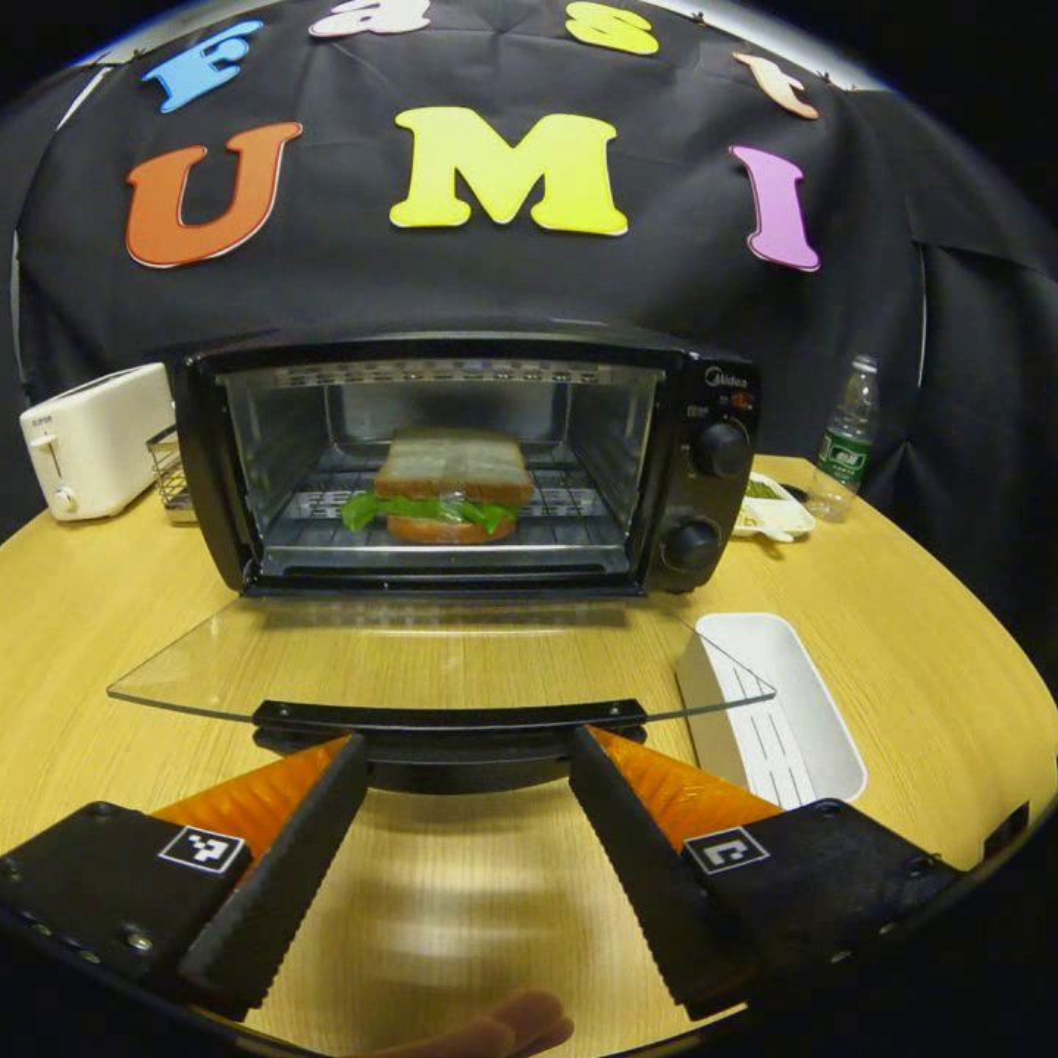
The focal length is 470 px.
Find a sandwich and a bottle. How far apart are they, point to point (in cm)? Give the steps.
Sandwich: pixel (453, 490), depth ≈ 27.7 cm
Bottle: pixel (851, 423), depth ≈ 36.2 cm
Offset in the image plane ≈ 42.2 cm
Depth offset = 36.2 − 27.7 = 8.5 cm
Total distance = √(offset in the image plane² + depth offset²) = √(42.2² + 8.5²) = 43.0 cm
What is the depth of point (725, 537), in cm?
27.6
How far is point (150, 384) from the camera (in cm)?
45.7
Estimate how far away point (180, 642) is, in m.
0.270
